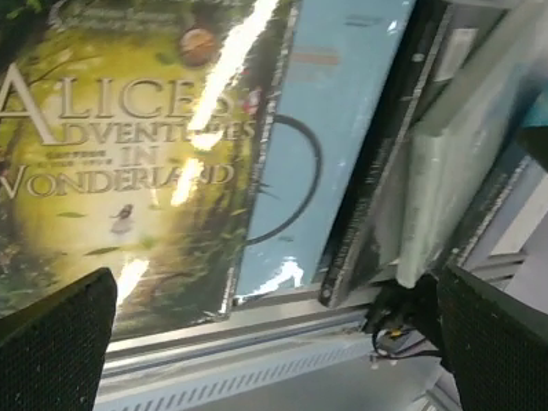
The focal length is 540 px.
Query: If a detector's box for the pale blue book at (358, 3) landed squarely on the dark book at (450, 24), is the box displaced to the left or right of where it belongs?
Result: Right
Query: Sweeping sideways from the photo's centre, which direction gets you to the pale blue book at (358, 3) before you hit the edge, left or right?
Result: Right
